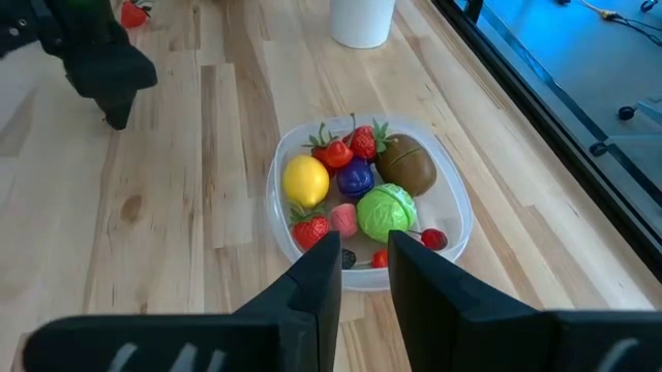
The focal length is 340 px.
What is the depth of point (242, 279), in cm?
28.6
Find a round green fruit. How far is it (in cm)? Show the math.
Pixel: (387, 207)
Edges: (364, 231), (408, 194)
Size in the image = sqrt((408 - 364)**2 + (231 - 194)**2) = 57 px
True size ~ 5.0 cm
Distance from the camera = focal length * true size / size in the image = 340 * 5.0 / 57 = 29.8 cm
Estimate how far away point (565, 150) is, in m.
0.395
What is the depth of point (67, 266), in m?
0.281
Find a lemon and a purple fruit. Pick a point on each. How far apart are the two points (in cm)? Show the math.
Lemon: pixel (304, 175), depth ~ 30.4 cm
Purple fruit: pixel (355, 177), depth ~ 31.3 cm
Difference across the image ~ 4.6 cm
Depth difference = 31.3 - 30.4 = 0.9 cm
Distance = sqrt(difference across the image**2 + depth difference**2) = sqrt(4.6**2 + 0.9**2) = 4.7 cm
